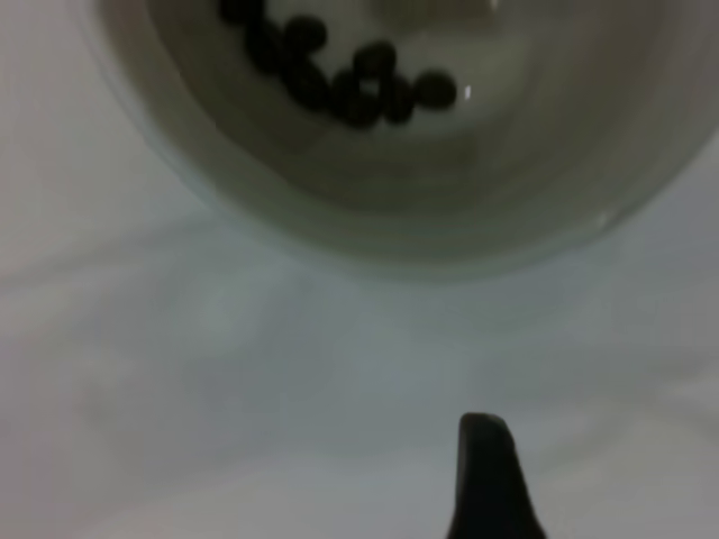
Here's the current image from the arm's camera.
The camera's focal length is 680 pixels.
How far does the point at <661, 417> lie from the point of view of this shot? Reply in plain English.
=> The camera is 8.6 inches from the point at <661, 417>.
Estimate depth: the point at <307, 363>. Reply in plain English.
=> I'd estimate 8.2 inches.
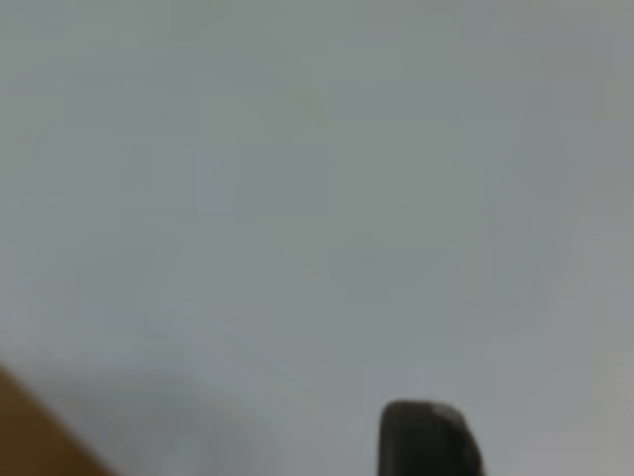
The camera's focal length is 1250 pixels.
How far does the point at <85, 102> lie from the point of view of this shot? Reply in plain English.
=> The camera is 20.6 inches from the point at <85, 102>.
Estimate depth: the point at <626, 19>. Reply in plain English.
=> I'd estimate 23.3 inches.
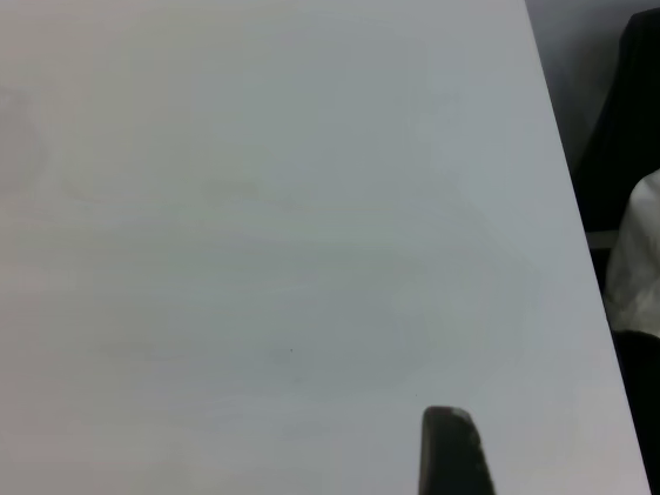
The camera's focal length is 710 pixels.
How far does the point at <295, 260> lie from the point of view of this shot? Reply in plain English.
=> The camera is 21.3 inches from the point at <295, 260>.
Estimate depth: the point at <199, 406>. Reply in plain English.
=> I'd estimate 18.7 inches.
